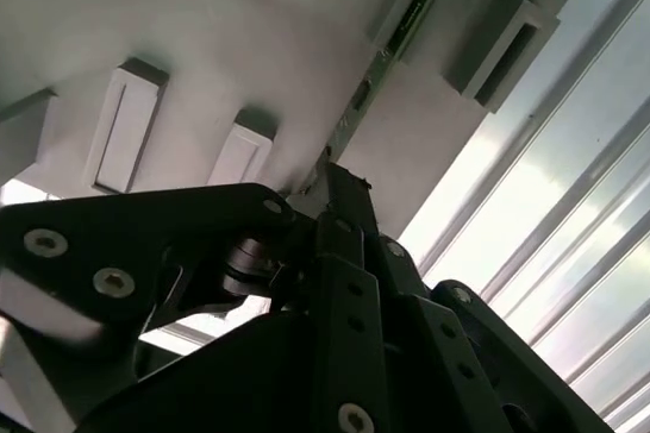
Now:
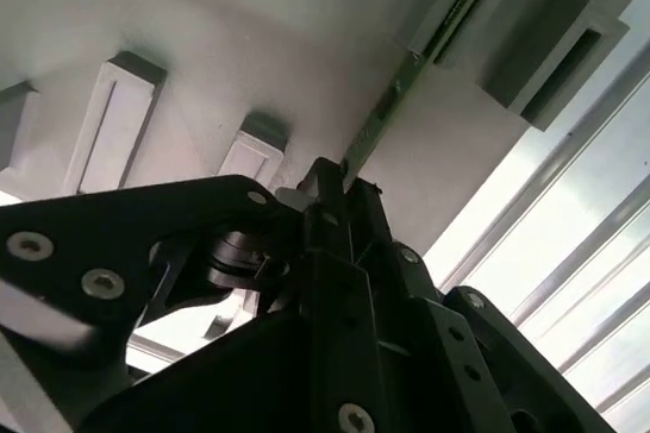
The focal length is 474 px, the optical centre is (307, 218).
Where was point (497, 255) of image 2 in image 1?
[470, 228]
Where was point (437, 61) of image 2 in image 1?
[400, 57]
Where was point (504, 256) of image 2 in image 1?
[477, 229]
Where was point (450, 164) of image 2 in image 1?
[421, 147]
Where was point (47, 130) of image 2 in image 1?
[67, 129]
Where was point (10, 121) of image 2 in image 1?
[36, 122]
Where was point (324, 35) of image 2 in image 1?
[303, 37]
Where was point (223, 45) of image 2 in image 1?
[216, 50]
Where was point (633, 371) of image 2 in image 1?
[605, 334]
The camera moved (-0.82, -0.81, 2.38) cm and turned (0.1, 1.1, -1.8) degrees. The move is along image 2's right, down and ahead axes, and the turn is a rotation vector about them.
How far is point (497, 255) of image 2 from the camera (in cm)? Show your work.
In image 1: (470, 228)
Lens distortion: small
With the camera's turn undone = (470, 228) rotated by (-0.1, -1.1, 1.8) degrees = (459, 234)
Parallax in x = 459 − 497 = -38 px
Pixels from centre = 459 − 307 = 152 px
Depth = (focal length × move right − pixels from centre × move ahead) ÷ parallax = (474 × (-0.82) − 152 × 2.38) ÷ (-38) = (-388.68 − 361.76) ÷ (-38) = -750.44 ÷ (-38) = 19.7 cm
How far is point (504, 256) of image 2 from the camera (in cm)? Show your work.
In image 1: (477, 229)
Lens distortion: small
With the camera's turn undone = (477, 229) rotated by (-0.1, -1.1, 1.8) degrees = (466, 235)
Parallax in x = 466 − 504 = -38 px
Pixels from centre = 466 − 307 = 159 px
Depth = (focal length × move right − pixels from centre × move ahead) ÷ parallax = (474 × (-0.82) − 159 × 2.38) ÷ (-38) = (-388.68 − 378.42) ÷ (-38) = -767.1 ÷ (-38) = 20.2 cm
